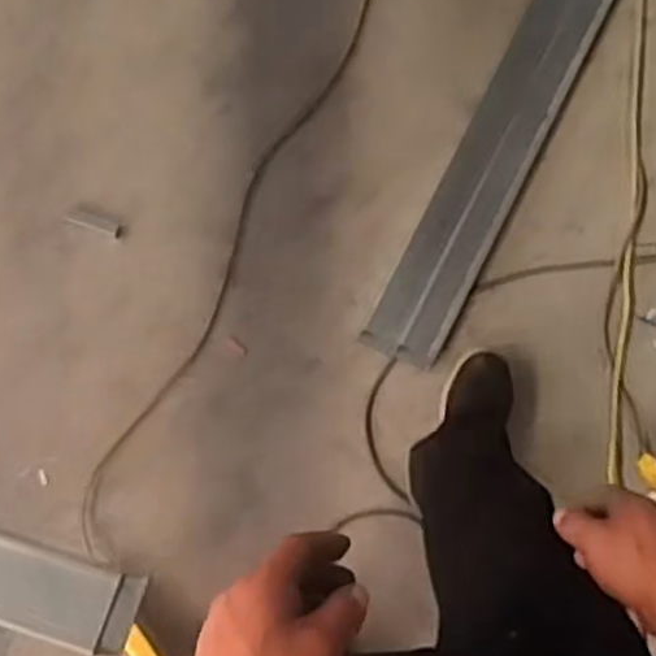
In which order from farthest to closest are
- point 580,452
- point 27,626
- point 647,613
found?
point 580,452 → point 27,626 → point 647,613

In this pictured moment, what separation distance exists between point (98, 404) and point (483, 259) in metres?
0.65

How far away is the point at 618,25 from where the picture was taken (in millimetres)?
1499

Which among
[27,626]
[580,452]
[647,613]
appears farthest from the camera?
[580,452]

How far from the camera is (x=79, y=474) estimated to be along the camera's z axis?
54.25 inches

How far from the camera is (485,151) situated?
1.42 m

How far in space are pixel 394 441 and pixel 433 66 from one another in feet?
1.98

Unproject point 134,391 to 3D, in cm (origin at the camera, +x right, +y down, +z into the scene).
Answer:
(-30.1, 9.8, 138.8)

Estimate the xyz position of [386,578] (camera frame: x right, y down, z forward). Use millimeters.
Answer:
(90, 384, 1381)

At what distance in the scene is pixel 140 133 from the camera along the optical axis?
4.658 feet

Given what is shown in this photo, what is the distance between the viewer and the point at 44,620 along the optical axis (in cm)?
64.6

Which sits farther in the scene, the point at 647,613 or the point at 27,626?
the point at 27,626

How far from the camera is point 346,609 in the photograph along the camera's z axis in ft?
1.66

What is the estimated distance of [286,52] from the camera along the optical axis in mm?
1438

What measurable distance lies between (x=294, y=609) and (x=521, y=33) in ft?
3.95

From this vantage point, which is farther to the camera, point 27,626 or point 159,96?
point 159,96

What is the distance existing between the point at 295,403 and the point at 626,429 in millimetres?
529

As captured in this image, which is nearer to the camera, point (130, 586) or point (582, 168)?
point (130, 586)

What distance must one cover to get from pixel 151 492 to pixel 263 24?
2.530 feet

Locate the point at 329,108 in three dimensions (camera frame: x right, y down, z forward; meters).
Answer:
(0.002, -0.355, 1.433)

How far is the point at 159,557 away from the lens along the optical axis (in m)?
1.35

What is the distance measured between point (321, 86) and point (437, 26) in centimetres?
21.6

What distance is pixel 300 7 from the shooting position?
1.45m
